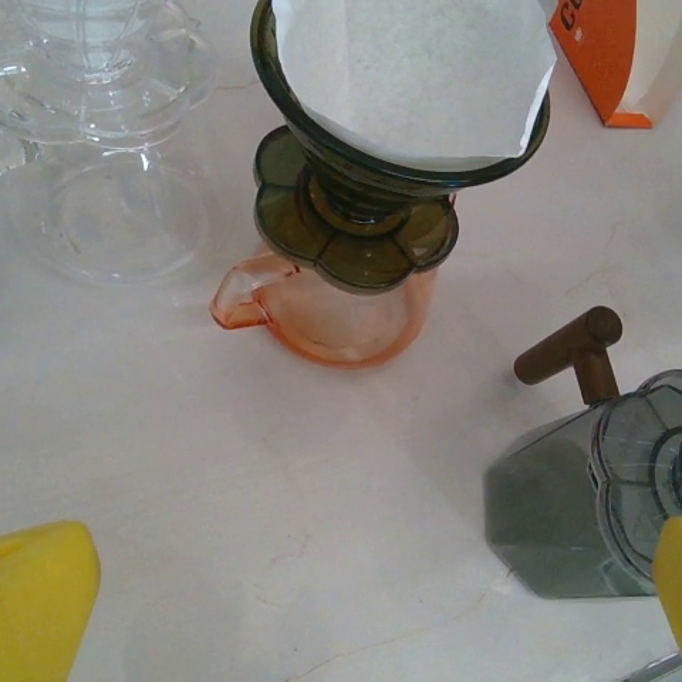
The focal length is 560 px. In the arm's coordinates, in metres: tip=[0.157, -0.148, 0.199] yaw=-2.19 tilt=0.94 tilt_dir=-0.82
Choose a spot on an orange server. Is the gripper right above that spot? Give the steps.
Orange server: pixel (343, 318)
Where the gripper would land: (266, 594)
Error right in the image ≈ 0.033 m
Error up in the image ≈ 0.147 m
Image right, in the arm's axes = (cos(yaw), sin(yaw)) = (cos(-2.19), sin(-2.19)) = (-0.580, -0.814)
Image up, in the arm's axes = (-sin(yaw), cos(yaw)) = (0.814, -0.580)
Move = error right × image right + error up × image up = 0.033 × (-0.580, -0.814) + 0.147 × (0.814, -0.580) = (0.101, -0.112) m
Target = tip + move = (0.157, -0.148) + (0.101, -0.112) = (0.258, -0.260) m
Distance to move = √(0.101² + (-0.112)²) = 0.151 m
Lined up (within 0.02 m)? 0.151 ≥ 0.02, so no
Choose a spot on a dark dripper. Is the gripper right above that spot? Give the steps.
Dark dripper: pixel (358, 199)
Where the gripper would land: (266, 594)
Error right in the image ≈ 0.012 m
Error up in the image ≈ 0.129 m
Image right, in the arm's axes = (cos(yaw), sin(yaw)) = (cos(-2.19), sin(-2.19)) = (-0.580, -0.814)
Image up, in the arm's axes = (-sin(yaw), cos(yaw)) = (0.814, -0.580)
Move = error right × image right + error up × image up = 0.012 × (-0.580, -0.814) + 0.129 × (0.814, -0.580) = (0.098, -0.085) m
Target = tip + move = (0.157, -0.148) + (0.098, -0.085) = (0.255, -0.233) m
Distance to move = √(0.098² + (-0.085)²) = 0.130 m
Lined up (within 0.02 m)? 0.130 ≥ 0.02, so no
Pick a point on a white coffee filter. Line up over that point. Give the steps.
White coffee filter: pixel (408, 71)
Where the gripper would land: (266, 594)
Error right in the image ≈ 0.028 m
Error up in the image ≈ 0.182 m
Image right, in the arm's axes = (cos(yaw), sin(yaw)) = (cos(-2.19), sin(-2.19)) = (-0.580, -0.814)
Image up, in the arm's axes = (-sin(yaw), cos(yaw)) = (0.814, -0.580)
Move = error right × image right + error up × image up = 0.028 × (-0.580, -0.814) + 0.182 × (0.814, -0.580) = (0.132, -0.128) m
Target = tip + move = (0.157, -0.148) + (0.132, -0.128) = (0.289, -0.276) m
Distance to move = √(0.132² + (-0.128)²) = 0.184 m
Lined up to begin with (within 0.02 m)? 0.184 ≥ 0.02, so no
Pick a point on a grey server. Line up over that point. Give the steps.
Grey server: pixel (564, 506)
Where the gripper would land: (266, 594)
Error right in the image ≈ 0.115 m
Error up in the image ≈ 0.033 m
Image right, in the arm's axes = (cos(yaw), sin(yaw)) = (cos(-2.19), sin(-2.19)) = (-0.580, -0.814)
Image up, in the arm's axes = (-sin(yaw), cos(yaw)) = (0.814, -0.580)
Move = error right × image right + error up × image up = 0.115 × (-0.580, -0.814) + 0.033 × (0.814, -0.580) = (-0.040, -0.113) m
Target = tip + move = (0.157, -0.148) + (-0.040, -0.113) = (0.117, -0.261) m
Distance to move = √((-0.040)² + (-0.113)²) = 0.120 m
Lined up to begin with (within 0.02 m)? 0.120 ≥ 0.02, so no
